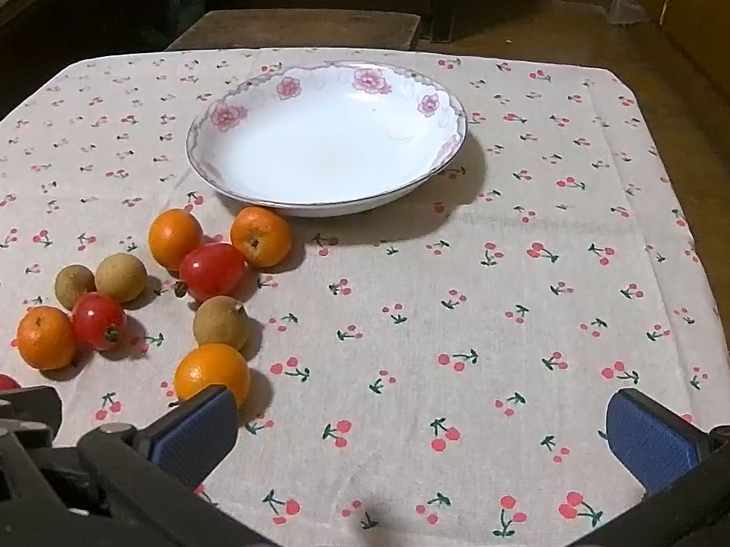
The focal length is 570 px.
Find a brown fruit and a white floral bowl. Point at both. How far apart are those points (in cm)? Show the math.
Brown fruit: at (73, 279), depth ~ 26.8 cm
White floral bowl: at (330, 139), depth ~ 39.3 cm
Offset across the image ~ 15.9 cm
Depth offset = 39.3 - 26.8 = 12.5 cm
Straight-line distance = sqrt(offset across the image**2 + depth offset**2) = sqrt(15.9**2 + 12.5**2) = 20.2 cm
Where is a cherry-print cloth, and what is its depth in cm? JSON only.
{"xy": [444, 348], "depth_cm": 27.5}
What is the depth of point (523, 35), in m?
1.25
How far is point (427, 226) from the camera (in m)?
0.34
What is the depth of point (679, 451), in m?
0.09
